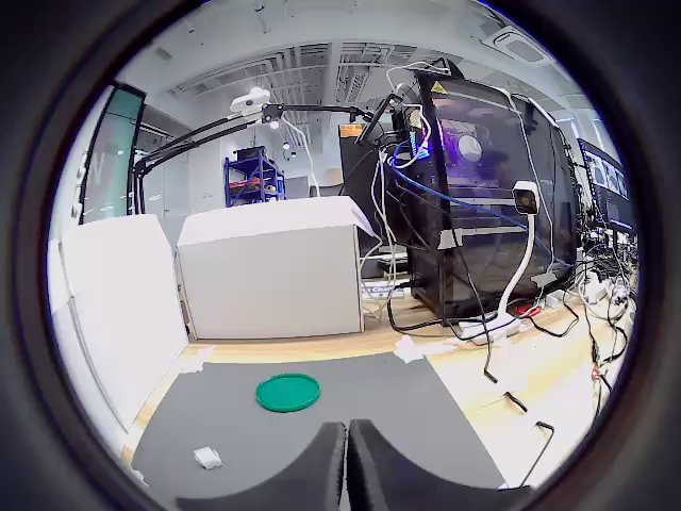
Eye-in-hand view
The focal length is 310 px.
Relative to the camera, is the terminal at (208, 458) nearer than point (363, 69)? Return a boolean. true
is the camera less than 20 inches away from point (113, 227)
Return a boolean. true
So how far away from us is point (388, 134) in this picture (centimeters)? about 58.1 centimeters
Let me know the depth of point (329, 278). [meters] about 0.514 meters
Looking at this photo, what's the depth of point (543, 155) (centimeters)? about 46.4 centimeters
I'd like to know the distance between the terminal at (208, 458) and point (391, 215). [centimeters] about 59.3 centimeters
